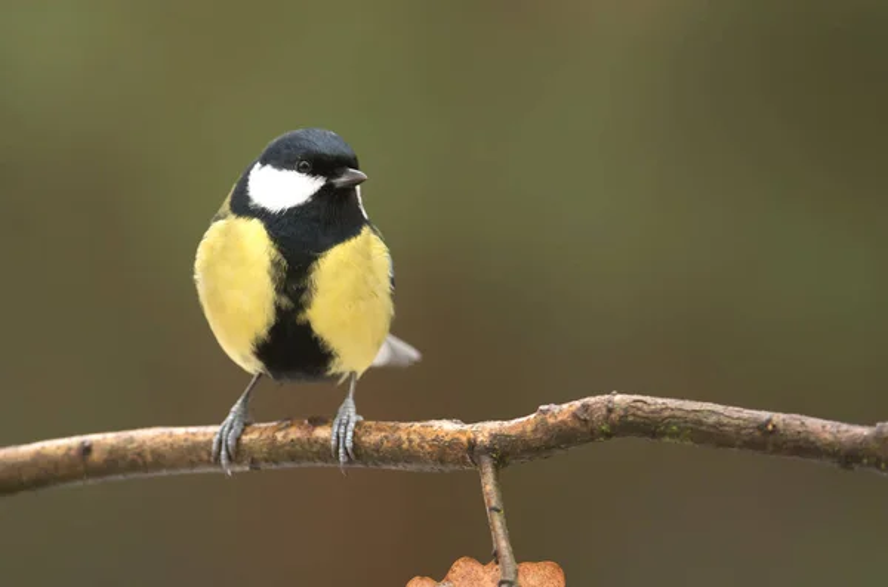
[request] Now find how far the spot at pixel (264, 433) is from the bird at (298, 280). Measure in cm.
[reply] 4.4 centimetres.
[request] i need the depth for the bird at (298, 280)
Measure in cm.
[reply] 39.0 centimetres.
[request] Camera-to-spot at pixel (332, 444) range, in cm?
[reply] 38.2 centimetres.
